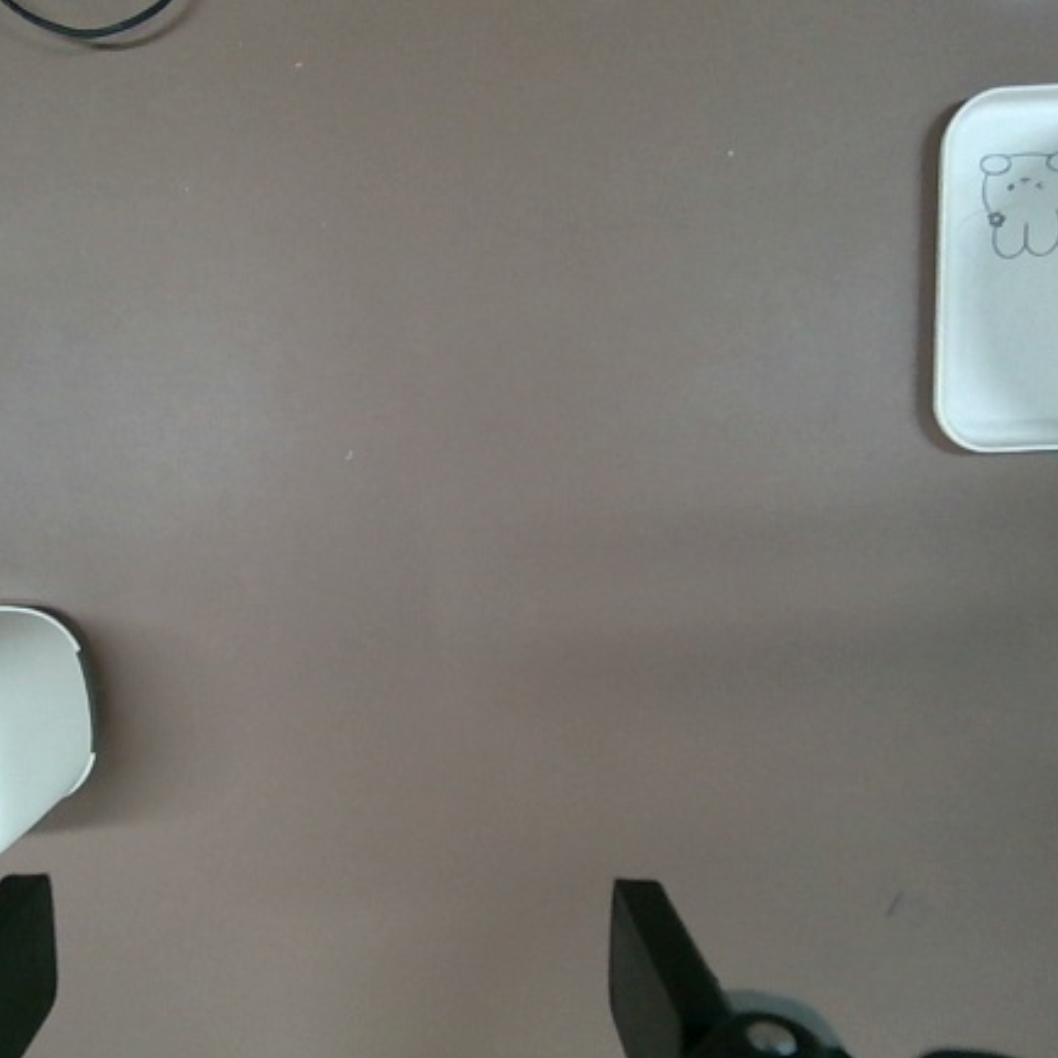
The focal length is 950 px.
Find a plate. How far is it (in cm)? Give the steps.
Pixel: (1054, 169)
Endpoints: (1049, 86), (1049, 448)
Span in pixels = 448 - 86 = 362 px
Physical span: about 22.2 cm
Distance from the camera = focal length * physical span / span in pixels = 950 * 22.2 / 362 = 58.3 cm
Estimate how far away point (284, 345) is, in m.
0.61
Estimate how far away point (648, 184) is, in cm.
59.6
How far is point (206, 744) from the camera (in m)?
0.65
